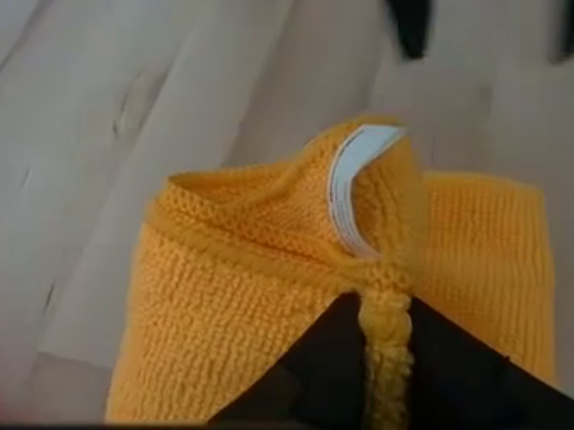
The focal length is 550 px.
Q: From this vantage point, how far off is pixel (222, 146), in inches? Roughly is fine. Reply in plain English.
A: In camera coordinates, pixel (222, 146) has a depth of 9 inches.
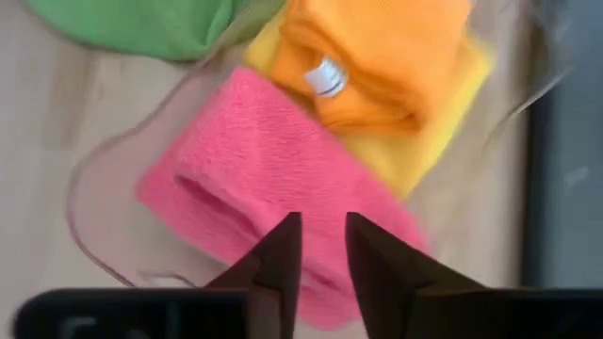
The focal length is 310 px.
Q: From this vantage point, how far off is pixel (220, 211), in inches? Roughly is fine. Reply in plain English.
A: In camera coordinates, pixel (220, 211) has a depth of 6 inches.
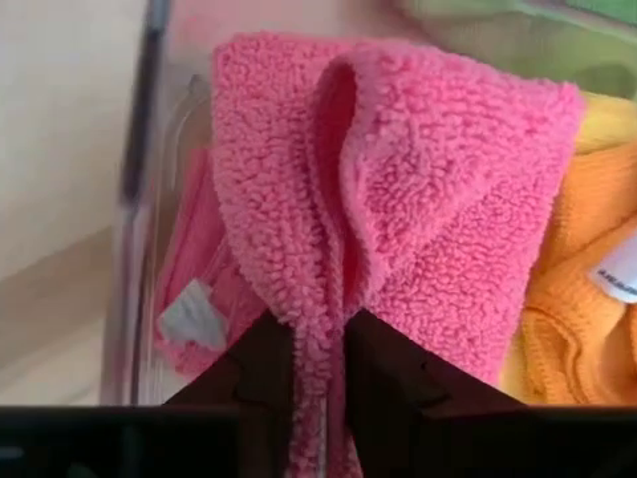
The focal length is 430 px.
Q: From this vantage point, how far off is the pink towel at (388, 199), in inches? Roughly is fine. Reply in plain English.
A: In camera coordinates, the pink towel at (388, 199) has a depth of 4 inches.
